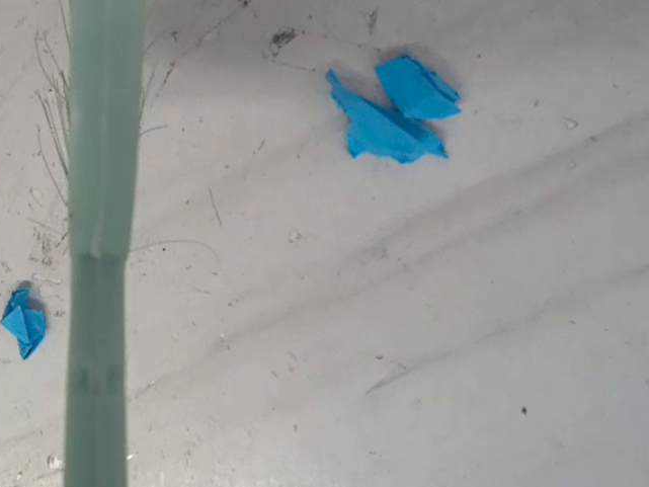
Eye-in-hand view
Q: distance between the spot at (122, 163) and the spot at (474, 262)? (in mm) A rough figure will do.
196 millimetres

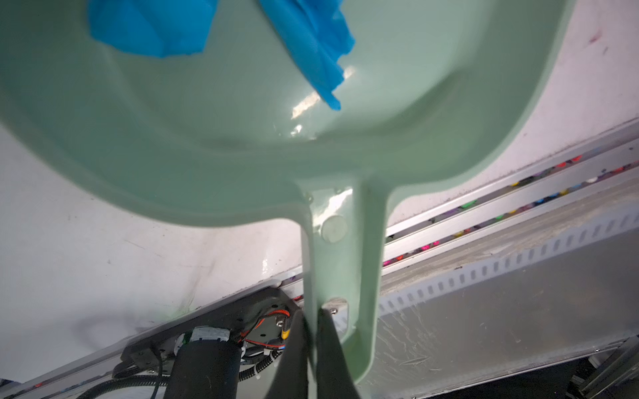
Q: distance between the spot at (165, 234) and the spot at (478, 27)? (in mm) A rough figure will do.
200 millimetres

